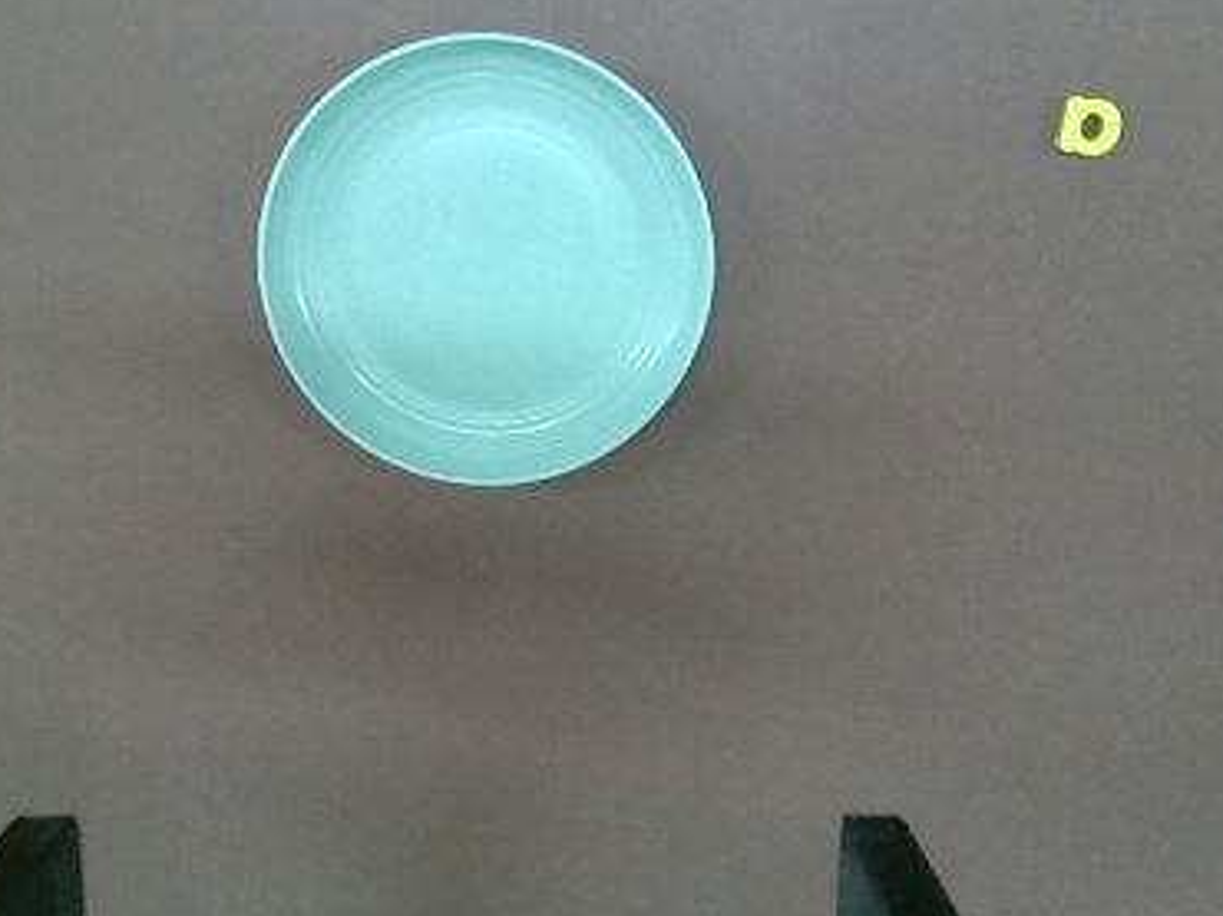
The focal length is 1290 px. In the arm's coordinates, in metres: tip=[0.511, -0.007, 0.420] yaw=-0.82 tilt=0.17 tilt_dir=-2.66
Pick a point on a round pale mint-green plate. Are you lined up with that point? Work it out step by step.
Round pale mint-green plate: at (487, 226)
Where the gripper would land: (563, 262)
Gap right in the picture ≈ -0.034 m
Gap up in the picture ≈ 0.017 m
Picture right, in the arm's axes = (cos(yaw), sin(yaw)) = (cos(-0.82), sin(-0.82)) = (0.682, -0.731)
Picture up, in the arm's axes = (-sin(yaw), cos(yaw)) = (0.731, 0.682)
Move = gap right × picture right + gap up × picture up = -0.034 × (0.682, -0.731) + 0.017 × (0.731, 0.682) = (-0.011, 0.036) m
Target = tip + move = (0.511, -0.007) + (-0.011, 0.036) = (0.500, 0.029) m
Length of the move = √((-0.011)² + 0.036²) = 0.038 m
Lined up (within 0.02 m)? 0.038 ≥ 0.02, so no
